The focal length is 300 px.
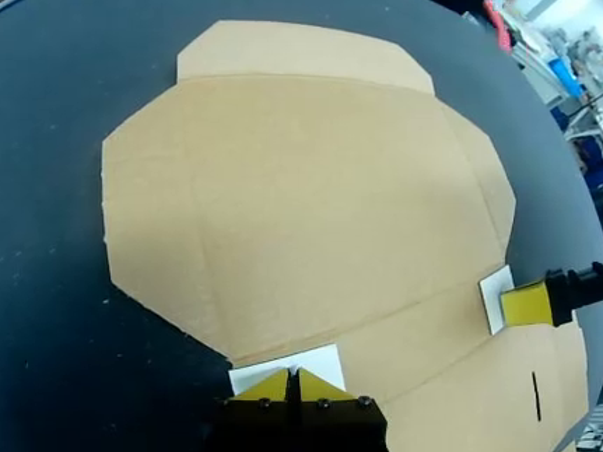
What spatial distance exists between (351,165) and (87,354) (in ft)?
0.481

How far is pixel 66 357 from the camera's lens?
0.077 meters

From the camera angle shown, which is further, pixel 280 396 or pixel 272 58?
pixel 272 58

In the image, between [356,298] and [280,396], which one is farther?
[356,298]

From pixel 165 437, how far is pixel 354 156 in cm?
15.5

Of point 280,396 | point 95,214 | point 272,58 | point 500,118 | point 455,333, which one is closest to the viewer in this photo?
point 280,396

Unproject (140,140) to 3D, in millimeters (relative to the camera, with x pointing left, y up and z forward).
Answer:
(69, 40, 112)

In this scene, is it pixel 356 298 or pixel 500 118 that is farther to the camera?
pixel 500 118

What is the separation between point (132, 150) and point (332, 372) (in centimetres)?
12.6

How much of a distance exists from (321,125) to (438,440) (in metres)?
0.178

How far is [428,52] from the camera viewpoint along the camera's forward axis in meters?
0.250

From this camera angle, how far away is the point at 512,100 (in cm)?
30.6

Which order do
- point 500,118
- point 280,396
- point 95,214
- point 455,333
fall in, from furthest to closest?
point 500,118, point 455,333, point 95,214, point 280,396

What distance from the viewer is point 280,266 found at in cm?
11.6

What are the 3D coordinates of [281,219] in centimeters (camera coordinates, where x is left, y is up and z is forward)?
(0.8, 0.3, 12.3)

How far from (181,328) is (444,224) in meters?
0.145

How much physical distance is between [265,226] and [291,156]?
0.128 feet

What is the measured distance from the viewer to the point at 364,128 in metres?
0.162

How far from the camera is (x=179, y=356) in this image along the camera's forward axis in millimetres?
93

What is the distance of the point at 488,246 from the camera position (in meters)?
0.165

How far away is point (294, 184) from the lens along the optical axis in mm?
132

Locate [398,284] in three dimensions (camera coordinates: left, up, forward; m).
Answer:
(-0.046, -0.027, 0.132)

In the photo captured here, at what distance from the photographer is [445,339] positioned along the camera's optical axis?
0.430 ft
